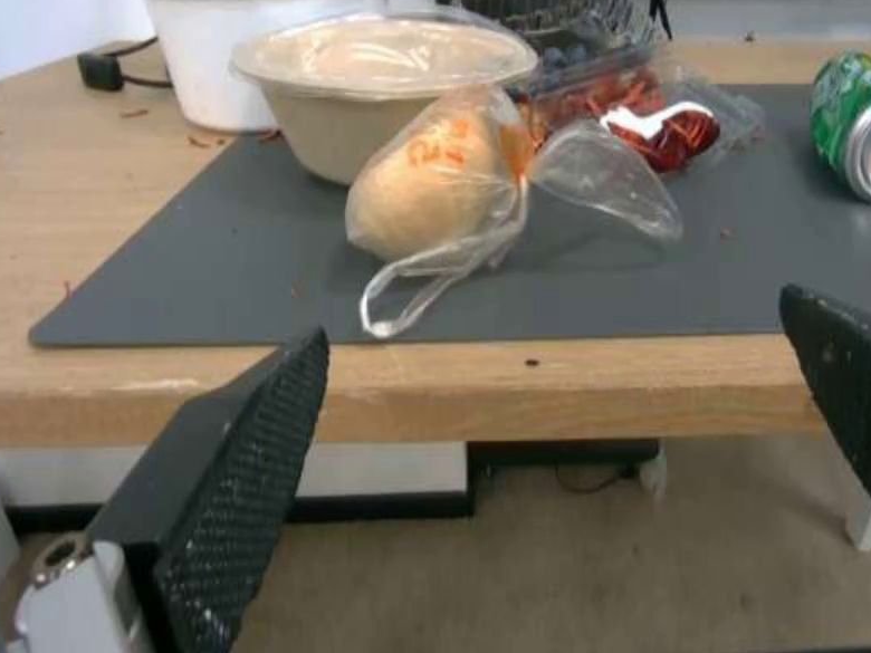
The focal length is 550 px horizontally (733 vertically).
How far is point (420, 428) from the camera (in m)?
0.234
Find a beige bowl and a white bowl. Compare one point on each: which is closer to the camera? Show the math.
Beige bowl: pixel (340, 113), depth ≈ 32.9 cm
White bowl: pixel (202, 10), depth ≈ 42.0 cm
Compare the depths: 32.9 < 42.0
Closer to the camera: beige bowl
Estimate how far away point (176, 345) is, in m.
0.248
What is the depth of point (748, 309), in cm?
26.7
